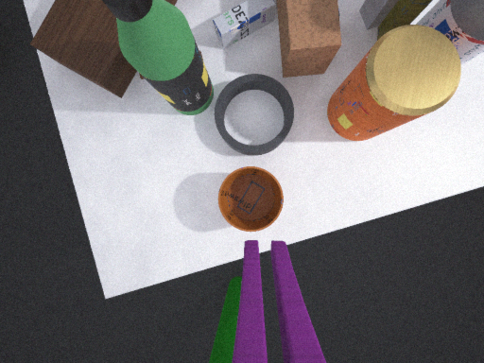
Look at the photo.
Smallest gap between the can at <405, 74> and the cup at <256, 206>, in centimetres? 9.7 cm.
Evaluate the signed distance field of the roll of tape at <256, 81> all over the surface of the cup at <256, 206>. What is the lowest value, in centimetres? 2.0 cm.
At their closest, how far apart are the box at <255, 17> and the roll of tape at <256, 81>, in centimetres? 5.2 cm.
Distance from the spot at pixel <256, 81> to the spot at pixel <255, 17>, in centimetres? 7.6 cm.
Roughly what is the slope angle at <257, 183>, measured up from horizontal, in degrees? 0 deg.
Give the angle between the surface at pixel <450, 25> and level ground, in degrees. 90 deg.
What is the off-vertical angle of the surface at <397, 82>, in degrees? 90 deg.
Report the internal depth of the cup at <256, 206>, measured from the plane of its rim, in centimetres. 4.6 cm.
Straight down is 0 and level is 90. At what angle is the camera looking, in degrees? 3 deg.
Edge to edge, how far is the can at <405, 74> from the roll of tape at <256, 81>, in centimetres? 4.4 cm.
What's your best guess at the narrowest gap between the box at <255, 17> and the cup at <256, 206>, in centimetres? 16.0 cm.
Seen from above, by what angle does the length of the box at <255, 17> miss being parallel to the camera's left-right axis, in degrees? 28 deg.
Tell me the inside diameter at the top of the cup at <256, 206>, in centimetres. 6.5 cm.
